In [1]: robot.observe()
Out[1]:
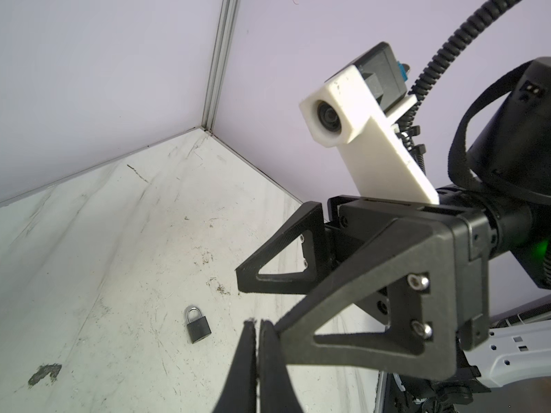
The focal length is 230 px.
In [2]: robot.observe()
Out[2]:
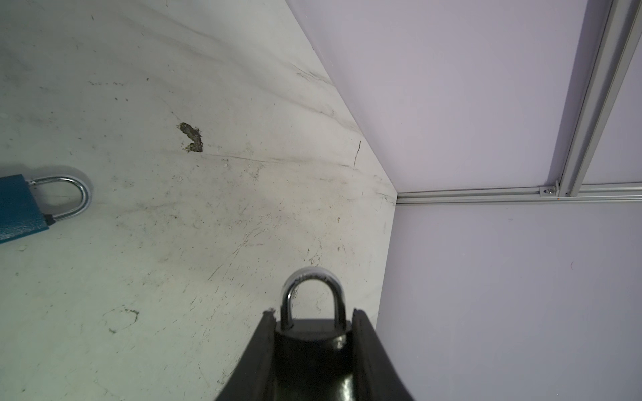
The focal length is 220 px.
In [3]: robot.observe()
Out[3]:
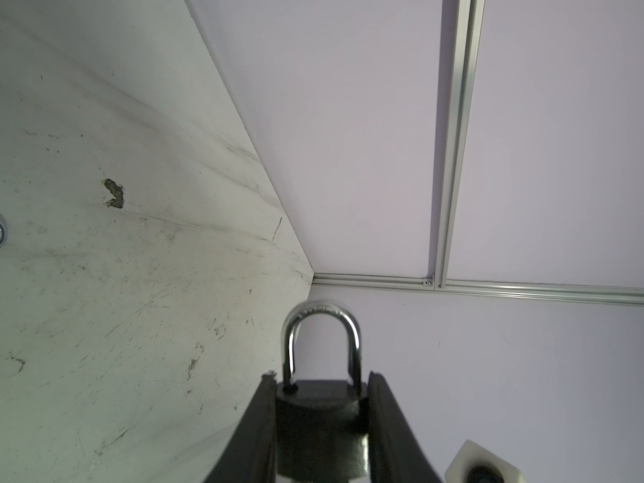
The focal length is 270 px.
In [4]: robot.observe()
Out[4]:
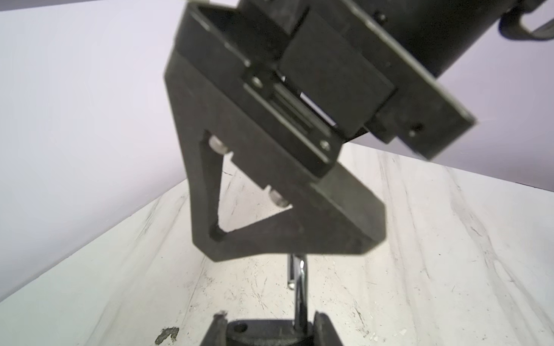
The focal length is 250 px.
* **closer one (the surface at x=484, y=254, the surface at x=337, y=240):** The surface at x=337, y=240.
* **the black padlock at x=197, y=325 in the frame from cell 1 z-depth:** 14.9 inches.
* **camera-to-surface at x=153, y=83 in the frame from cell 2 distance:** 8.6 inches.
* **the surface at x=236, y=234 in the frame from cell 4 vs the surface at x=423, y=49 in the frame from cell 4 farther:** The surface at x=236, y=234 in the frame from cell 4.
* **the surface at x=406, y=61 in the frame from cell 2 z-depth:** 16.0 inches.
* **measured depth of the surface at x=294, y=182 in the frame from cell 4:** 2.5 inches.
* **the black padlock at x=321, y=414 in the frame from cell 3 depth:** 3.1 inches.
